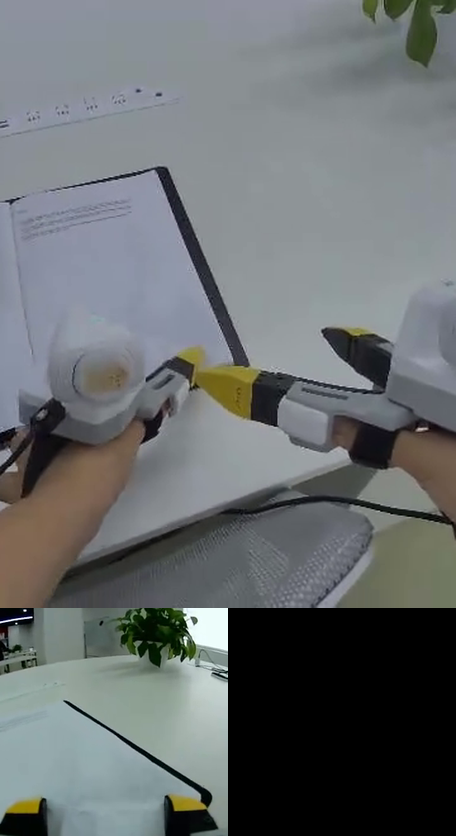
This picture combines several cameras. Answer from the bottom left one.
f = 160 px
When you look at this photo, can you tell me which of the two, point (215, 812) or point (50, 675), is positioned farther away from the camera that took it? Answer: point (50, 675)
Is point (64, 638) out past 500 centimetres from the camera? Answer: Nope.
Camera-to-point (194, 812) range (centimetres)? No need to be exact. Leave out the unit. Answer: 8
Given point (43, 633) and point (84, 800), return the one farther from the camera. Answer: point (43, 633)
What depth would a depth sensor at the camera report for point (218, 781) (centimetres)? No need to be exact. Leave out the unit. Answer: 14
